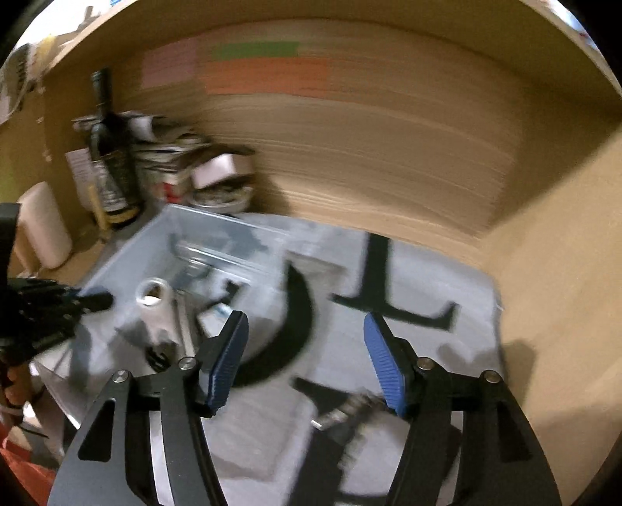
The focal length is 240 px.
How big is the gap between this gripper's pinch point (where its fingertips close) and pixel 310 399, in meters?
0.111

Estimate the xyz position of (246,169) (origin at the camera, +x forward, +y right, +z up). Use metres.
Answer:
(0.378, -0.099, 0.152)

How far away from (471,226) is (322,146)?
0.288 m

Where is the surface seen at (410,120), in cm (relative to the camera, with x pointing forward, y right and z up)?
(27.8, 15.1, 19.8)

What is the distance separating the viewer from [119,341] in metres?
0.199

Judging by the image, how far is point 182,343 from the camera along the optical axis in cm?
19.4

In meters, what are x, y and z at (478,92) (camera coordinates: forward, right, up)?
(0.209, 0.246, 0.235)

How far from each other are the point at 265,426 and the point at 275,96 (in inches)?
16.38

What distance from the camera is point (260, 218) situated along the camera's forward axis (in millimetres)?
370

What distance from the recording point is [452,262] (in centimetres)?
32.4

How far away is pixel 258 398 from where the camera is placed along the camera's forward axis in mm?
188

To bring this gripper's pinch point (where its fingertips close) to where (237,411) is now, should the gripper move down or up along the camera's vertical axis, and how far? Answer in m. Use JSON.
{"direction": "down", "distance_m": 0.098}

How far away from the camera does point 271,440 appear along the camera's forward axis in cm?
15.9

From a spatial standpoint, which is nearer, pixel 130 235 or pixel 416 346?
pixel 416 346

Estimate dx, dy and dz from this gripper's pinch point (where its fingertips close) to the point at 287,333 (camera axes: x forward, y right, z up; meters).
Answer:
(0.114, -0.019, -0.041)

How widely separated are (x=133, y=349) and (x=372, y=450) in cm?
25.6

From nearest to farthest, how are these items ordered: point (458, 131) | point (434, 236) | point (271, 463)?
1. point (271, 463)
2. point (458, 131)
3. point (434, 236)

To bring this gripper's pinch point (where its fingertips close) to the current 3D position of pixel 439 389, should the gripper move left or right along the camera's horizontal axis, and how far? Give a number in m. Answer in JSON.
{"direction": "right", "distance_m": 0.040}

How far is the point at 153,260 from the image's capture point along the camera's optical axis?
10.14 inches

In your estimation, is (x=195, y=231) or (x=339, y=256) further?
(x=339, y=256)

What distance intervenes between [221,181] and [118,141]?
18.6 centimetres

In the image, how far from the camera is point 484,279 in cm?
28.7

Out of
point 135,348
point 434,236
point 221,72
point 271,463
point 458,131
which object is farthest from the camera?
point 434,236

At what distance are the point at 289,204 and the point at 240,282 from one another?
0.633 ft

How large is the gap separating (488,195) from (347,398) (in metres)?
0.366

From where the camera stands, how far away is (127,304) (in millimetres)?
223
